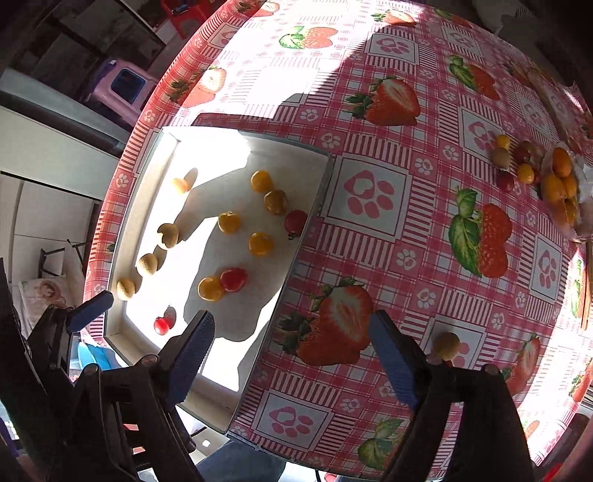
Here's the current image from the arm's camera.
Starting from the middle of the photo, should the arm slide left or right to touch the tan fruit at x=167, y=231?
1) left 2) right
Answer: 1)
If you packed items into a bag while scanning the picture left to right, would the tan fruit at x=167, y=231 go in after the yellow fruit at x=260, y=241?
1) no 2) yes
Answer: 1)
